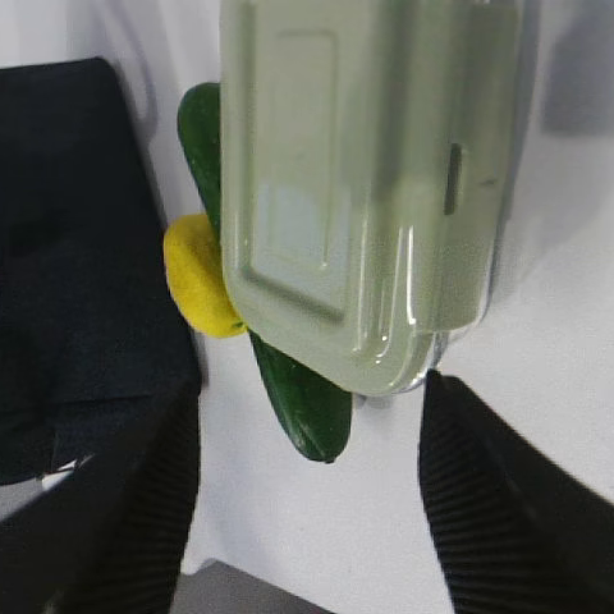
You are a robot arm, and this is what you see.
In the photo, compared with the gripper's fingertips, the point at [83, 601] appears lower.
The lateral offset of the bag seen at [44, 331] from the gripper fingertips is 14.0 centimetres left.
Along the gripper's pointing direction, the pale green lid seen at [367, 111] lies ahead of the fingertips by 6.9 centimetres.
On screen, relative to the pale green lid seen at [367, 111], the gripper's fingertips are lower.
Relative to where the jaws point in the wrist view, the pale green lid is 4.6 centimetres up.
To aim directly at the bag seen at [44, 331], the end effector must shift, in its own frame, down.
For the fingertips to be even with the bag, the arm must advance 20.8 centimetres.
